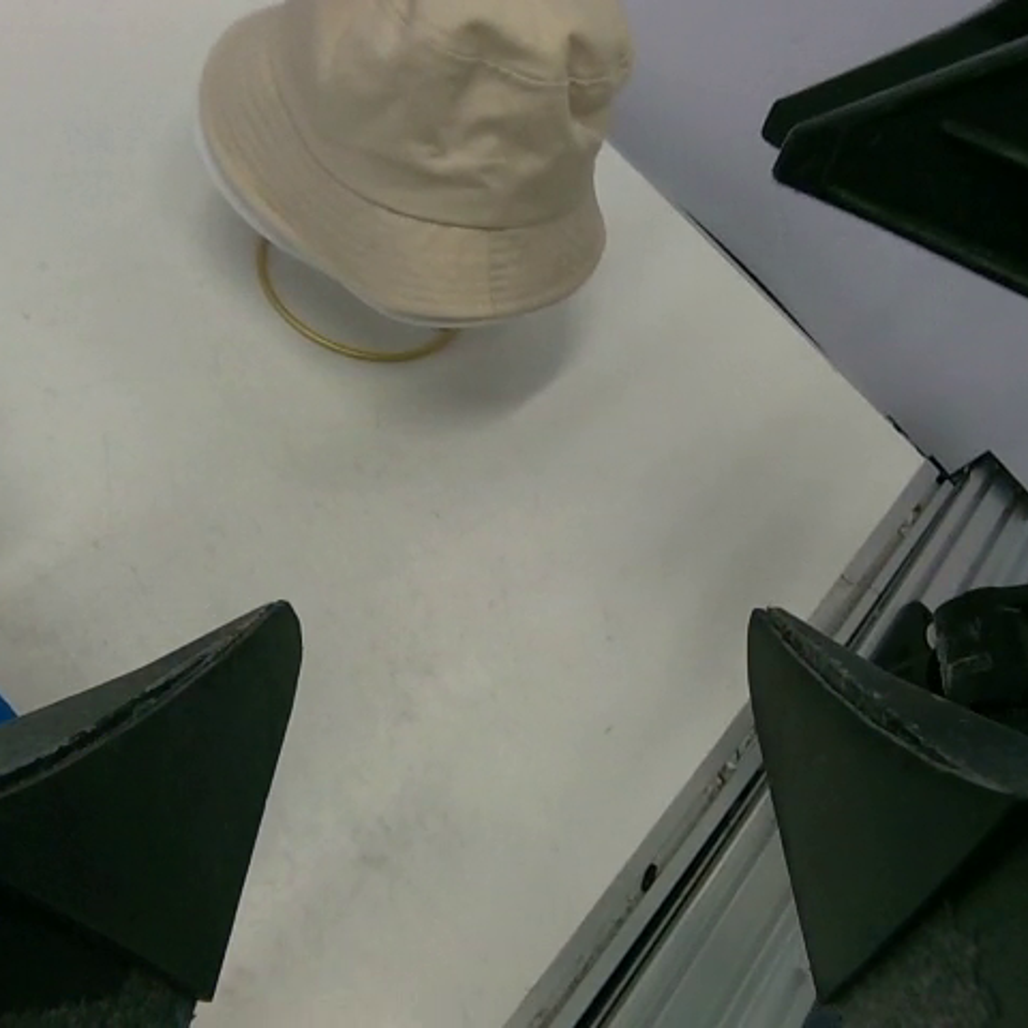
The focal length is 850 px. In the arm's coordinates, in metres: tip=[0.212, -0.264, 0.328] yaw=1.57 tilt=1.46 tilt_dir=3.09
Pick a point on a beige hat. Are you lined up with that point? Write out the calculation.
Beige hat: at (414, 140)
Where the gripper would land, going straight down: (284, 880)
Error right in the image ≈ -0.021 m (as if seen from straight overhead; perspective puts the point's pixel right of the landing spot)
Error up in the image ≈ 0.294 m
Image right, in the arm's axes = (cos(yaw), sin(yaw)) = (cos(1.57), sin(1.57)) = (0.001, 1.000)
Image up, in the arm's axes = (-sin(yaw), cos(yaw)) = (-1.000, 0.001)
Move = error right × image right + error up × image up = -0.021 × (0.001, 1.000) + 0.294 × (-1.000, 0.001) = (-0.294, -0.021) m
Target = tip + move = (0.212, -0.264) + (-0.294, -0.021) = (-0.082, -0.285) m
Distance to move = √((-0.294)² + (-0.021)²) = 0.295 m
Lined up (within 0.02 m)? 0.295 ≥ 0.02, so no
